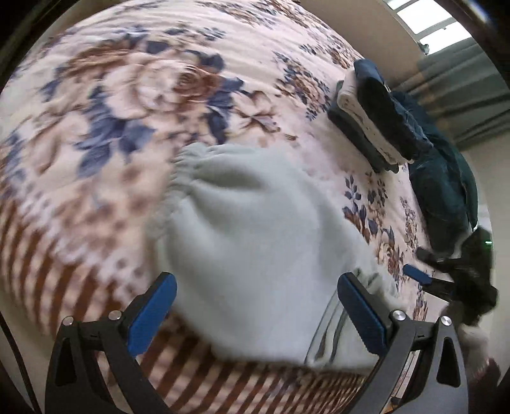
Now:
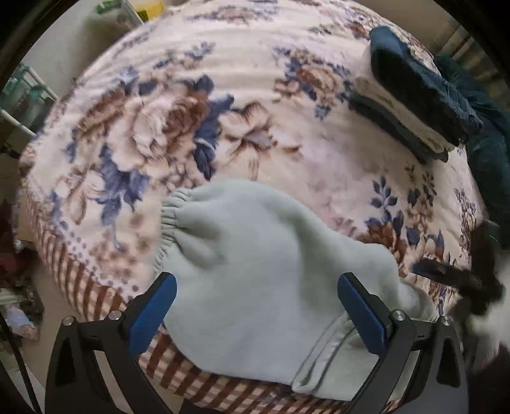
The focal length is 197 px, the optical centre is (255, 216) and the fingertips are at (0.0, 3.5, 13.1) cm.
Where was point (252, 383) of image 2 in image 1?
[263, 370]
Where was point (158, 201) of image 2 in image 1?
[162, 156]
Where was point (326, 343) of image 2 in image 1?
[332, 312]
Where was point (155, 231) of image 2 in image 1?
[156, 188]
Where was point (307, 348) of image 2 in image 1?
[316, 321]
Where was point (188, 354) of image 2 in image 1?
[202, 331]
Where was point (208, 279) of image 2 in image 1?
[225, 244]
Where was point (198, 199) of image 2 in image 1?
[225, 152]
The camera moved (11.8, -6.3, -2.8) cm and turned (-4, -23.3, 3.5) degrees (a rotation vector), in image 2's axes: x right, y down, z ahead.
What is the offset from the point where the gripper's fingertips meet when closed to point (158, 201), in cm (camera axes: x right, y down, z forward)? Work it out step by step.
Match in image 1: (162, 156)
Lens distortion: significant, but it mostly cancels in the depth
Without the rotation = (162, 156) rotated by (4, 23.3, -3.5) degrees = (244, 150)
Disparity in x = 244 − 158 = 86 px
Pixels from centre = 244 − 255 = -11 px
Depth = (focal length × move right − pixels from centre × move ahead) / disparity = (197 × 11.8 − (-11) × (-2.8)) / 86 = (2324.6 − 30.8) / 86 = 2293.8 / 86 = 26.7 cm
Right of the camera ≈ -14.4 cm
Down from the camera ≈ -2.3 cm
Offset = (right, down, depth) − fingertips = (-14.4, -2.3, 26.7) − (0.0, 3.5, 13.1) = (-14.4, -5.8, 13.6) cm
Would closing now pinch that exact spot? no
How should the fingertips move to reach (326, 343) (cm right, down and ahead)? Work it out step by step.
Match in image 1: (332, 312)
Lens distortion: significant, but it mostly cancels in the depth
Without the rotation = (332, 312) rotated by (4, 23.3, -3.5) degrees = (452, 313)
Disparity in x = 452 − 326 = 126 px
Pixels from centre = 452 − 255 = 197 px
Depth = (focal length × move right − pixels from centre × move ahead) / disparity = (197 × 11.8 − 197 × (-2.8)) / 126 = (2324.6 − (-551.6)) / 126 = 2876.2 / 126 = 22.8 cm
Right of the camera ≈ 10.2 cm
Down from the camera ≈ 18.3 cm
Offset = (right, down, depth) − fingertips = (10.2, 18.3, 22.8) − (0.0, 3.5, 13.1) = (10.2, 14.8, 9.7) cm
Would closing now pinch that exact spot? no
